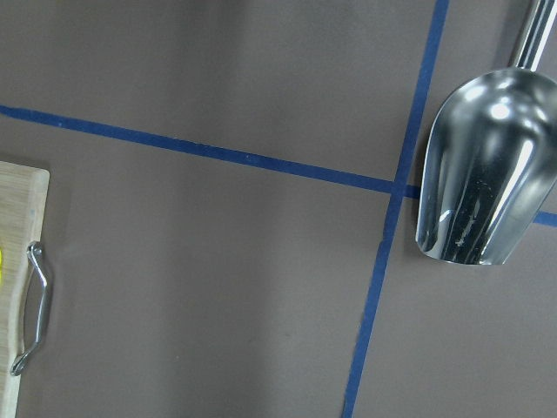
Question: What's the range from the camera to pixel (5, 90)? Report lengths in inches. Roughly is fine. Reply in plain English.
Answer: From where the picture was taken, pixel (5, 90) is about 13 in away.

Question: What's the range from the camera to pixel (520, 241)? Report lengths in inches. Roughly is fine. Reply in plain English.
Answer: From where the picture was taken, pixel (520, 241) is about 13 in away.

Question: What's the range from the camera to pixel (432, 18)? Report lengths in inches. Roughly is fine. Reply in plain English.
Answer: From where the picture was taken, pixel (432, 18) is about 12 in away.

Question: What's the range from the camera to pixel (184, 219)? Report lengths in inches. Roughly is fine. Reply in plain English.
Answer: From where the picture was taken, pixel (184, 219) is about 13 in away.

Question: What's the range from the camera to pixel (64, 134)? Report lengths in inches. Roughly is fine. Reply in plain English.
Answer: From where the picture was taken, pixel (64, 134) is about 13 in away.

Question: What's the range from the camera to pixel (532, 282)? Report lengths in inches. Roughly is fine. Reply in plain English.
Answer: From where the picture was taken, pixel (532, 282) is about 13 in away.

